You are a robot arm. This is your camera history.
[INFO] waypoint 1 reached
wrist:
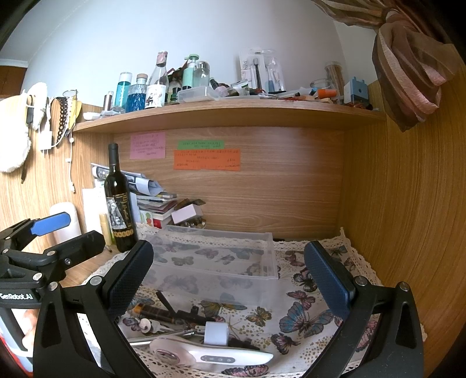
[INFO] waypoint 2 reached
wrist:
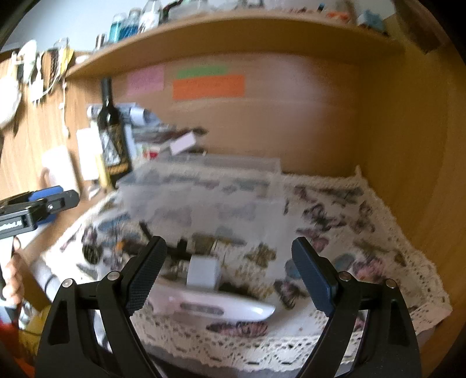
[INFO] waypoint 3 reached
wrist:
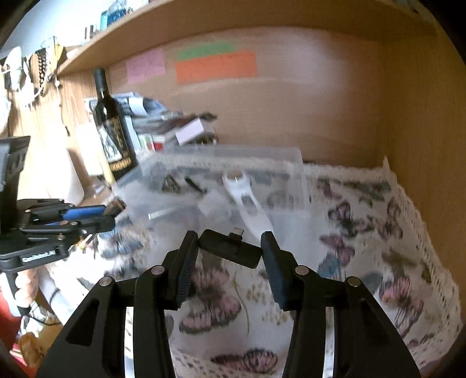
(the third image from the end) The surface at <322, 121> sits 34.1 centimetres from the camera.
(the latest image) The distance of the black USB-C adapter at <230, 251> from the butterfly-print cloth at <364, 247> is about 19.8 centimetres.
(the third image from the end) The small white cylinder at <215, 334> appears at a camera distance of 17.6 centimetres.
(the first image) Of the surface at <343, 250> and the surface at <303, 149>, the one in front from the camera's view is the surface at <343, 250>.
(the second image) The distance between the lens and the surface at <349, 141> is 39.8 centimetres.
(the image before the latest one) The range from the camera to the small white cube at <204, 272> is 16.4 centimetres.
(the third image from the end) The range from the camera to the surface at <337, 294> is 6.1 centimetres.
